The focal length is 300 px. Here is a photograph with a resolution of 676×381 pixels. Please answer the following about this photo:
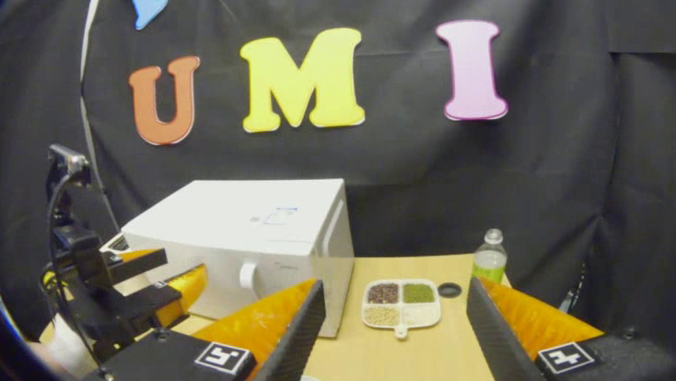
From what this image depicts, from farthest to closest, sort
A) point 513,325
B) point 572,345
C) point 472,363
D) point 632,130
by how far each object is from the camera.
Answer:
1. point 632,130
2. point 472,363
3. point 513,325
4. point 572,345

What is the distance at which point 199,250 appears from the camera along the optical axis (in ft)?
1.49

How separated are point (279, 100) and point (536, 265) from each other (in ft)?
3.29

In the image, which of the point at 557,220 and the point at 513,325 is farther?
the point at 557,220

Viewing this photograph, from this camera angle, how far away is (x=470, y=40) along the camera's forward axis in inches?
24.55

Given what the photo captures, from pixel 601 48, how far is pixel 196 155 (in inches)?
51.39

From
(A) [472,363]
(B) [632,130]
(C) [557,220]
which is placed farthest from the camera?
(C) [557,220]

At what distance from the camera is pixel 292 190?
0.66 metres

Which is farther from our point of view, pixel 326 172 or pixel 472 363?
pixel 326 172

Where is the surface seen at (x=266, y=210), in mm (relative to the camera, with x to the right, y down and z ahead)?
(-138, 45, 557)

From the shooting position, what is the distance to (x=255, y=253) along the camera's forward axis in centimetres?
42.6

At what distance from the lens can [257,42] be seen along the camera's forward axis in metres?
0.76

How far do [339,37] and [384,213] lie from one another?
0.59m

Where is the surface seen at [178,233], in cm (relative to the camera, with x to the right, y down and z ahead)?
(-29.6, 9.3, 48.3)

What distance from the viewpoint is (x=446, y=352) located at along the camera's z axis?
43.8 cm

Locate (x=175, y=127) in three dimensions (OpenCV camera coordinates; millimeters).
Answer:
(-566, -225, 885)

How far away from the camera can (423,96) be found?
2.362 feet

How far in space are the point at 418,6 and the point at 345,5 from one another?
20.5cm

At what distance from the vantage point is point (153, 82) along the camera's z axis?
84.4cm

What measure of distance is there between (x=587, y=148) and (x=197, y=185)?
1081 millimetres

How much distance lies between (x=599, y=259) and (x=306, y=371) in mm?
910

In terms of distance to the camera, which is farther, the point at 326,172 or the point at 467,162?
the point at 326,172

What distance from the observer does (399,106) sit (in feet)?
2.46
